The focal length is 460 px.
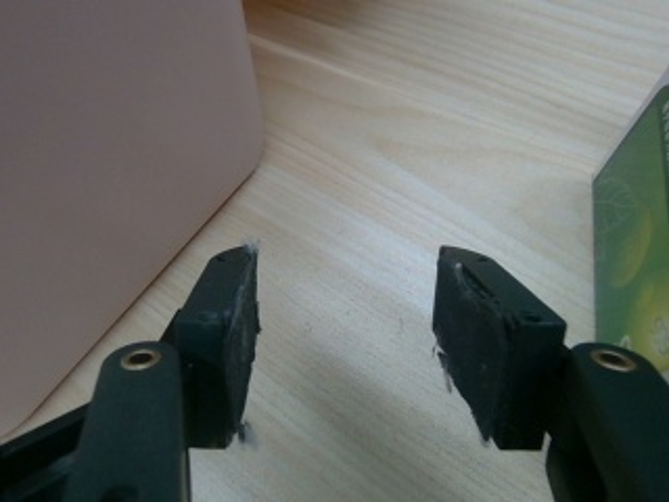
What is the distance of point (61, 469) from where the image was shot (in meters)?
0.060

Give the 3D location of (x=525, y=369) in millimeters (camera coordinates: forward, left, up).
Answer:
(73, -30, -18)

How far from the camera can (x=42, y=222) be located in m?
0.101

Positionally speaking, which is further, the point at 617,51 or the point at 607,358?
the point at 617,51

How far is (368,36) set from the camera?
0.216m

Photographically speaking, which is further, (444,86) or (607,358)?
(444,86)

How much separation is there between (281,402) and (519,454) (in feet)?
0.217

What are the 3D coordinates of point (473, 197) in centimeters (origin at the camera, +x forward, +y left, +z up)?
(16.7, -5.0, 1.9)

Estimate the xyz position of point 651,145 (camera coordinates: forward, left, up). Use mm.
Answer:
(132, -88, 30)

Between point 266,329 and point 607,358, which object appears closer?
point 607,358

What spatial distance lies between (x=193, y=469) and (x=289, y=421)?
0.029 m

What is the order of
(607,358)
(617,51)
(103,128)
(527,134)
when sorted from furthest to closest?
(617,51)
(527,134)
(103,128)
(607,358)

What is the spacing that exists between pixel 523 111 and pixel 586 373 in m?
0.149

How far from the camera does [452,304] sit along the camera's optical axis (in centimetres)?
9.3

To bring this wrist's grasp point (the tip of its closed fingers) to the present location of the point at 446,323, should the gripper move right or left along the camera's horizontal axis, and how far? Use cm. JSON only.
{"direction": "right", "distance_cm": 2.1}

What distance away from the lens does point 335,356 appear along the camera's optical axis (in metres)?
0.138

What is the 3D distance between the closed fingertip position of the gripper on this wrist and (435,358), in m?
0.045

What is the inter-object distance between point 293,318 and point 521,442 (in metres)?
0.081

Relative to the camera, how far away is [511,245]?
15.7cm

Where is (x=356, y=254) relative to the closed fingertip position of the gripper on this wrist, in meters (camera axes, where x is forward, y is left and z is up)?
(0.043, -0.005, 0.005)

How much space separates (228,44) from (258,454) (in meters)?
0.115

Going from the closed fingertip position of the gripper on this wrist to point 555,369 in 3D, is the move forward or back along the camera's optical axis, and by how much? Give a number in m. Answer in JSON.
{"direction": "back", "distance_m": 0.040}

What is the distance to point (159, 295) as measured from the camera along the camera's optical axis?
0.149 m

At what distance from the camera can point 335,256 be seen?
0.511 ft

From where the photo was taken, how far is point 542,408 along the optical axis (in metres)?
0.075

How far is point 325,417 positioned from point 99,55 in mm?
107

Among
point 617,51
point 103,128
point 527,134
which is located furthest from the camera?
point 617,51
